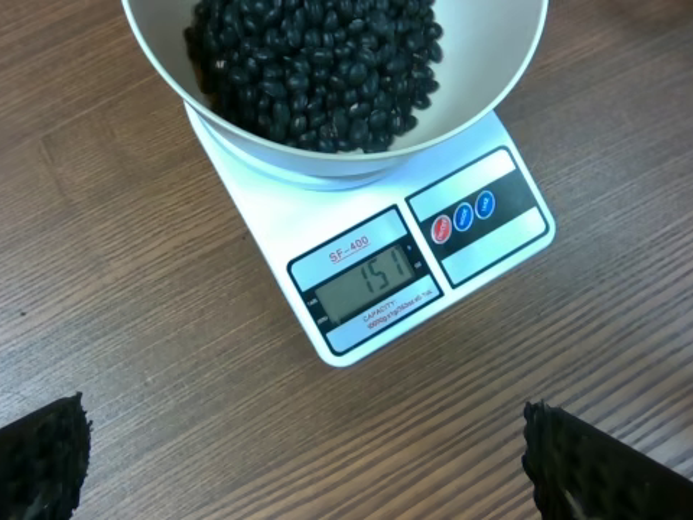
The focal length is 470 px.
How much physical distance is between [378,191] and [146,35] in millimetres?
131

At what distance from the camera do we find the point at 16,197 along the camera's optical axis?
0.807 feet

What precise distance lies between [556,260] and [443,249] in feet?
0.258

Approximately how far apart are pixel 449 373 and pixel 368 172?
0.123 metres

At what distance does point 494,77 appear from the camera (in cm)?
20.0

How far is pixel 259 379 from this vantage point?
0.821 feet

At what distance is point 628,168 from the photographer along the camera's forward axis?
30.3cm

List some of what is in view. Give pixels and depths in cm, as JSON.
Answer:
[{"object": "bowl", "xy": [490, 87], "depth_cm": 19.6}, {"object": "scale", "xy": [432, 267], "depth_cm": 25.4}]

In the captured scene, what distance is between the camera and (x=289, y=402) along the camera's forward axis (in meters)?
0.251

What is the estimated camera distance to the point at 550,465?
0.306ft

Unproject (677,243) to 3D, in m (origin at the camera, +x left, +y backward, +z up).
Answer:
(-0.204, -0.300, 0.010)

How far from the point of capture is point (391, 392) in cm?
26.0

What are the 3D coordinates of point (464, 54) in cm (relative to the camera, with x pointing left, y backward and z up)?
(-5.8, -23.4, 10.1)

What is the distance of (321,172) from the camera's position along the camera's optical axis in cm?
20.2

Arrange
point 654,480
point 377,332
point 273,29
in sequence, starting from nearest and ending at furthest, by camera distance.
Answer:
point 654,480, point 273,29, point 377,332

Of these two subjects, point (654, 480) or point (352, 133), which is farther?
point (352, 133)

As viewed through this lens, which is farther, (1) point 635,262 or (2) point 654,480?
(1) point 635,262

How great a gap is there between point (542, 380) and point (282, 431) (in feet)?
0.492
